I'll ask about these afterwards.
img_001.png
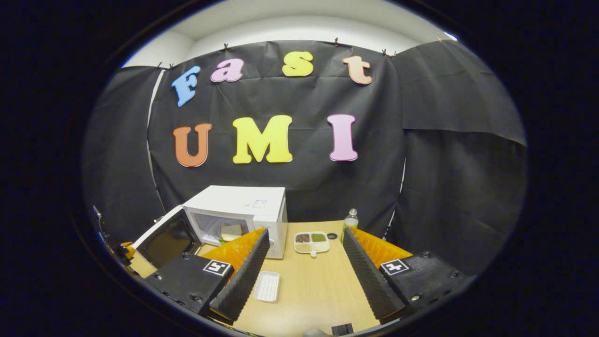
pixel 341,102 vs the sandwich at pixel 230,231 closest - The sandwich at pixel 230,231.
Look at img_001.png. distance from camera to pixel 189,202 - 51.8 cm.
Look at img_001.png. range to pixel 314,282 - 39.2 cm.
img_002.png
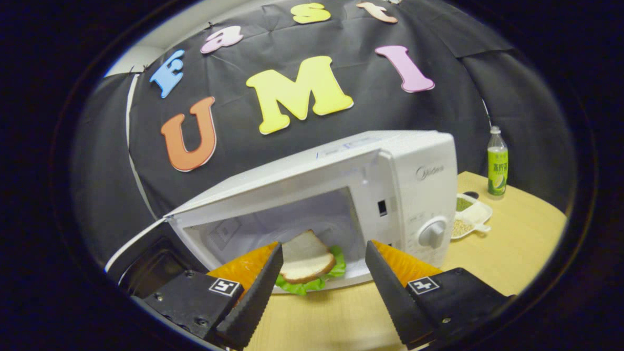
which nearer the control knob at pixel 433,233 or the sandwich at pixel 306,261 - The control knob.
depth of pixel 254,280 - 7.8 cm.
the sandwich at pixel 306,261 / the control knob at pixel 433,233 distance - 21.0 cm.
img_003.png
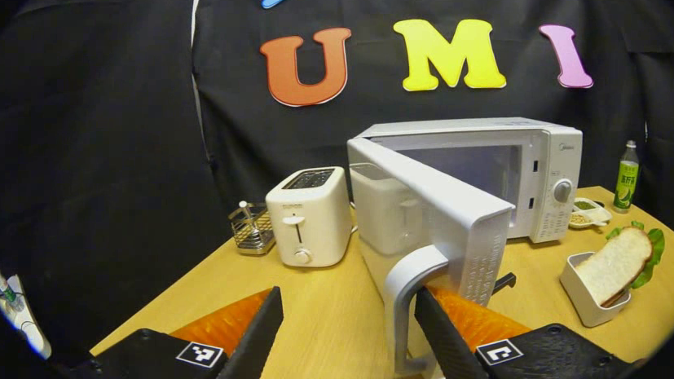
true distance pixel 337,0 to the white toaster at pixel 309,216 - 79.0 cm.
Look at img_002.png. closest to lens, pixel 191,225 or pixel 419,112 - Pixel 191,225.
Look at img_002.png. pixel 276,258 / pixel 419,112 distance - 71.8 cm.
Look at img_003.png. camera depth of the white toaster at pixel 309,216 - 40.8 cm.
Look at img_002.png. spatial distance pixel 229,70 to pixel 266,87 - 23.1 cm.
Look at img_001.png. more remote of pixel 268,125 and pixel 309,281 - Pixel 268,125.
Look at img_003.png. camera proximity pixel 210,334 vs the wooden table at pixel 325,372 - Pixel 210,334.
